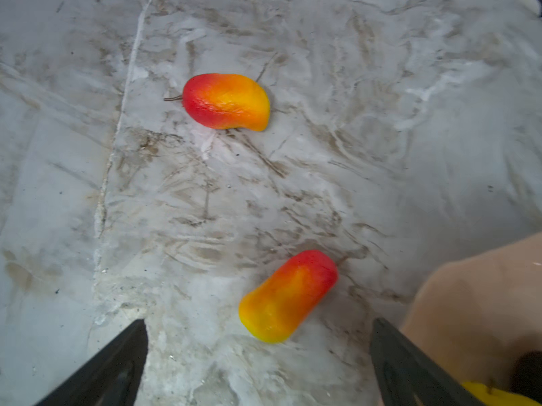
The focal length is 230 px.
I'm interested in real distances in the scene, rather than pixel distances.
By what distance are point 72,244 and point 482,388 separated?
0.33 meters

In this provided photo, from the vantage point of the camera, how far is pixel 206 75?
0.659 ft

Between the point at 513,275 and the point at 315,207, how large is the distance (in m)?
0.14

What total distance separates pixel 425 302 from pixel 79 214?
0.28 m

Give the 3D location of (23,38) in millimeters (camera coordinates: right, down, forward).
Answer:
(-274, -171, 234)

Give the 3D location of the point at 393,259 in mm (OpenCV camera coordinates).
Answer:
(109, 47, 211)

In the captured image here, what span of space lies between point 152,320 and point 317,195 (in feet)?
0.57

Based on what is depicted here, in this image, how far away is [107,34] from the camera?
0.797 feet

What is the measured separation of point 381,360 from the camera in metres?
0.09

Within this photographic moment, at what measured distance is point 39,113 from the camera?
21.6 centimetres

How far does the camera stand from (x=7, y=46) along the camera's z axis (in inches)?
9.07

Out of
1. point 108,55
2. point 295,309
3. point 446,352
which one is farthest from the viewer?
point 108,55

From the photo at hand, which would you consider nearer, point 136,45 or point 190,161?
point 190,161

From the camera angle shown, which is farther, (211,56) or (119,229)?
(211,56)

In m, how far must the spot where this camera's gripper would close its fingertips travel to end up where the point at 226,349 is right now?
0.11

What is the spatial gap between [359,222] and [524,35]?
30.5 centimetres

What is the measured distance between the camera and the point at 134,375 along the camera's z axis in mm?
83

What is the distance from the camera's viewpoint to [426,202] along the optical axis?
226mm

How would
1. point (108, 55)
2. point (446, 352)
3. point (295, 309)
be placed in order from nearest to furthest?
point (295, 309) < point (446, 352) < point (108, 55)

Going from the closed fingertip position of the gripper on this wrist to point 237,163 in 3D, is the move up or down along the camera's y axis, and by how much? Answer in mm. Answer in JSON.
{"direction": "up", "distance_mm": 84}

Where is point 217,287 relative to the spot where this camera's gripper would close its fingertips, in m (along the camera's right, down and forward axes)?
(-0.040, 0.018, 0.099)

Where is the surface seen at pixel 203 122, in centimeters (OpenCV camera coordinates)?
(-6.5, -7.1, 21.1)

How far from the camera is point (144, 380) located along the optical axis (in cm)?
17.4

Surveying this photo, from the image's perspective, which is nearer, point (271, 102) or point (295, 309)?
point (295, 309)

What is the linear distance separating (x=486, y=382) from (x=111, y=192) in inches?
13.60

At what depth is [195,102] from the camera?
19.6 cm

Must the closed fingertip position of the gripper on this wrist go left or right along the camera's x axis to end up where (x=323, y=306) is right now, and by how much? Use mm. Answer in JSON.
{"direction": "right", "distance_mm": 50}
